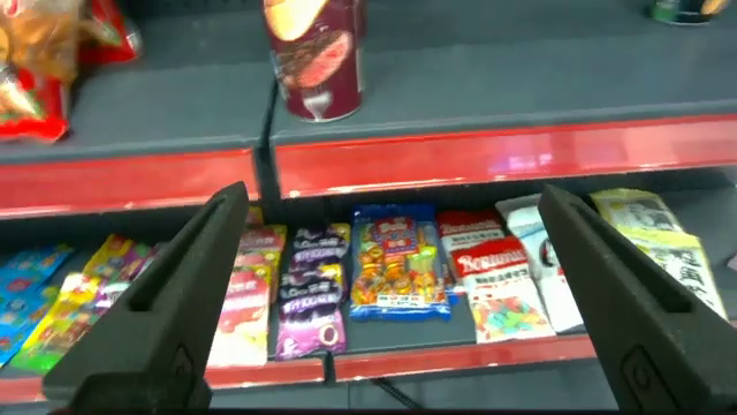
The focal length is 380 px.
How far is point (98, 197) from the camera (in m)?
0.295
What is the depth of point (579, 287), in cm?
10.4
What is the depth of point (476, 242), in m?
0.667
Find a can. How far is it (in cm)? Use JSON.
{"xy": [313, 24], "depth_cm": 24.4}
